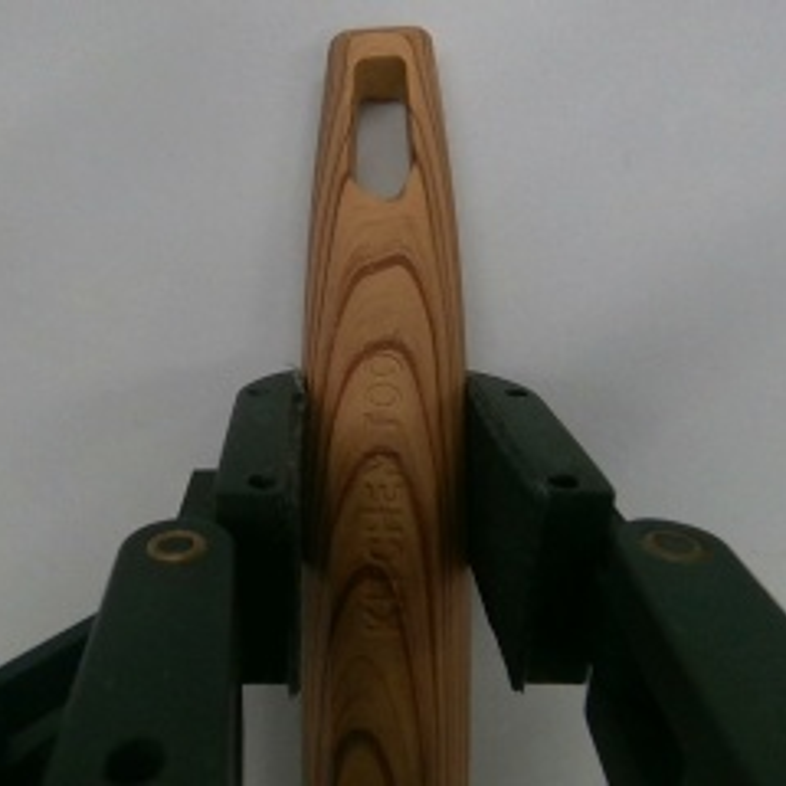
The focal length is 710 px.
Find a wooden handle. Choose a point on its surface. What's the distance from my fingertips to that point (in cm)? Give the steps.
Where the fingertips would meet: at (368, 440), depth ≈ 11.4 cm
Wooden handle: at (388, 630), depth ≈ 8.4 cm
Ahead = object depth - fingertip depth = 8.4 - 11.4 = -3.0 cm
Right of the fingertips ≈ 0.0 cm
Down from the fingertips ≈ 2.1 cm
Straight-line distance = sqrt(ahead^2 + right^2 + down^2) = sqrt((-3.0)^2 + 0.0^2 + 2.1^2) = 3.7 cm
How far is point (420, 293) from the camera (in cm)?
9.0
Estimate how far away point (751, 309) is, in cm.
10.9
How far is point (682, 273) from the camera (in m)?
0.11
